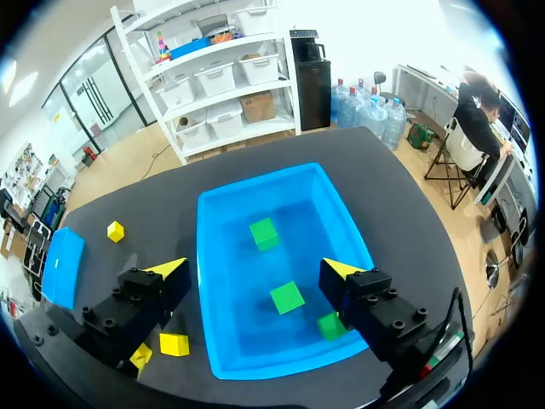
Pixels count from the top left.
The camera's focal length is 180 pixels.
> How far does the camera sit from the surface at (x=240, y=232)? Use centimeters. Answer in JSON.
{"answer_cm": 26.4}
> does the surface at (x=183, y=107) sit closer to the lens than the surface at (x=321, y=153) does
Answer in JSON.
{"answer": false}
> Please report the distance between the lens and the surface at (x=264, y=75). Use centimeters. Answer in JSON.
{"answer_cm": 112.4}
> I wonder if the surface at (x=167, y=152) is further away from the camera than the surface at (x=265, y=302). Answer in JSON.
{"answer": true}
